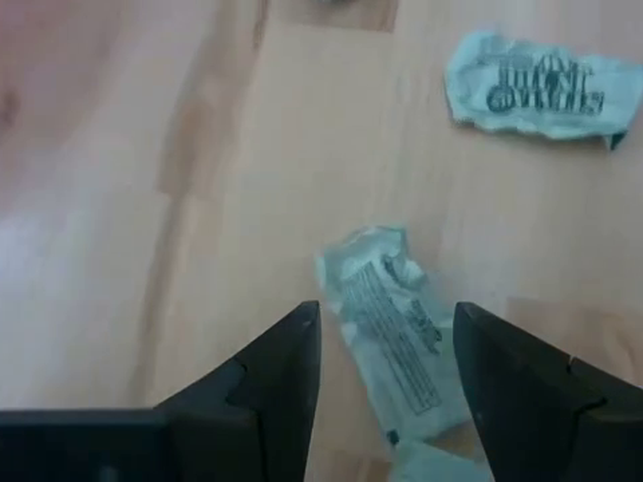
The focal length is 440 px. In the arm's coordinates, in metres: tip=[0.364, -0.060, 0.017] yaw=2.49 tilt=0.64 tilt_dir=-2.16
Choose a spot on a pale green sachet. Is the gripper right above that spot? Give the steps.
Pale green sachet: at (528, 89)
Going straight down, the gripper lands at: (388, 322)
Offset right in the picture ≈ 0.042 m
Offset up in the picture ≈ 0.066 m
Picture right, in the arm's axes = (cos(yaw), sin(yaw)) = (cos(2.49), sin(2.49)) = (-0.795, 0.606)
Picture up, in the arm's axes = (-sin(yaw), cos(yaw)) = (-0.606, -0.795)
Move = offset right × picture right + offset up × picture up = 0.042 × (-0.795, 0.606) + 0.066 × (-0.606, -0.795) = (-0.073, -0.027) m
Goal = tip + move = (0.364, -0.060) + (-0.073, -0.027) = (0.291, -0.087) m
Length of the move = √((-0.073)² + (-0.027)²) = 0.078 m
Lined up (within 0.02 m)? 0.078 ≥ 0.02, so no
